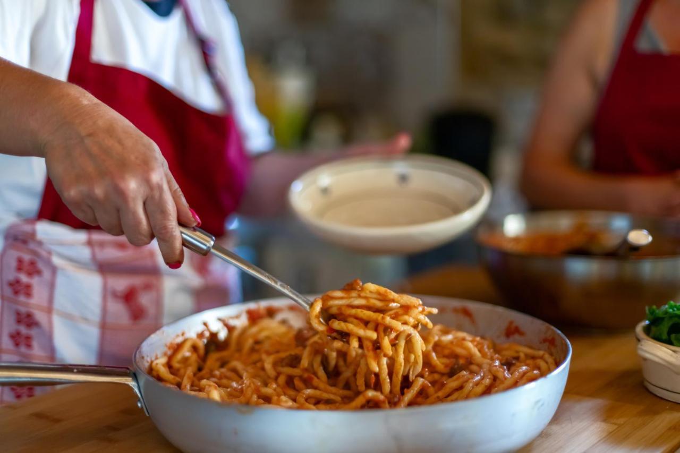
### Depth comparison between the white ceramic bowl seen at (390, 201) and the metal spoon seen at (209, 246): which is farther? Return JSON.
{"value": "white ceramic bowl"}

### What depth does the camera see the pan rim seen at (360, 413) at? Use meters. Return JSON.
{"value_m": 0.74}

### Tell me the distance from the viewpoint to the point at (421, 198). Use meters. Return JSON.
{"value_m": 1.20}

